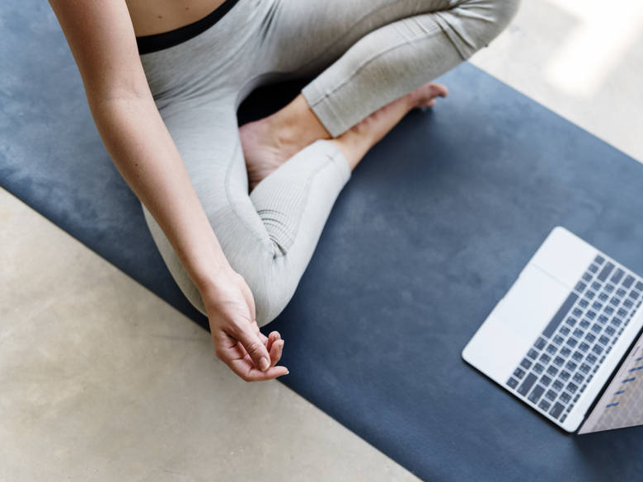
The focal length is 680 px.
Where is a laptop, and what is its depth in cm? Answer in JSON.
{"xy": [595, 338], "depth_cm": 113.0}
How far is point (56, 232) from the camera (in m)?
1.152
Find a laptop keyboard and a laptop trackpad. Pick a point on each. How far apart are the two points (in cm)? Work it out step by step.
Laptop keyboard: at (578, 338), depth ≈ 113.1 cm
Laptop trackpad: at (532, 302), depth ≈ 115.0 cm
Difference in the image plane ≈ 9.4 cm
Depth difference = 115.0 − 113.1 = 1.9 cm
Total distance = √(difference in the image plane² + depth difference²) = √(9.4² + 1.9²) = 9.6 cm
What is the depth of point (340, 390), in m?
1.107
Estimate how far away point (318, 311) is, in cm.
113.0
